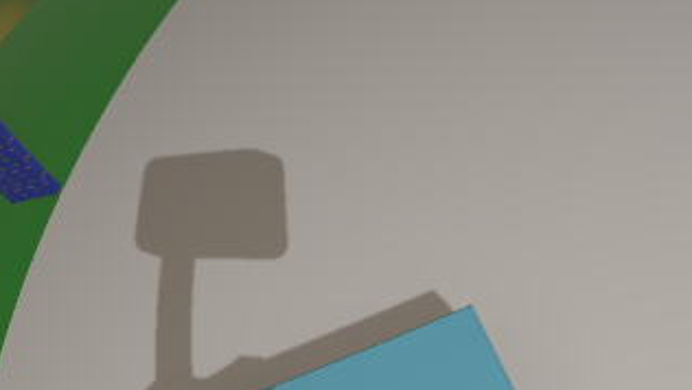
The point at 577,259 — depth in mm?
171 mm

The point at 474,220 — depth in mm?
194 mm

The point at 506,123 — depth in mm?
223 mm

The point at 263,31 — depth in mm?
339 mm

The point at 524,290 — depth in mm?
169 mm

